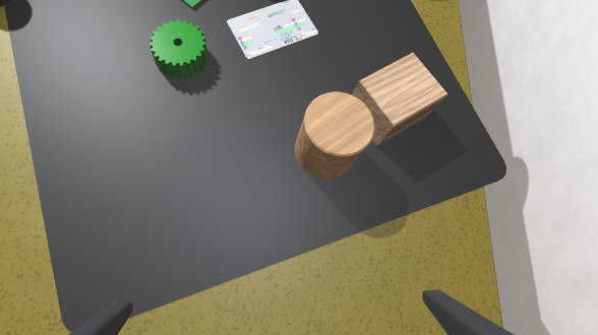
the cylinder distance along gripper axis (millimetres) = 165
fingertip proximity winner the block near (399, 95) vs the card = block
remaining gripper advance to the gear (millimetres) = 234
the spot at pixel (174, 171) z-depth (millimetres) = 327
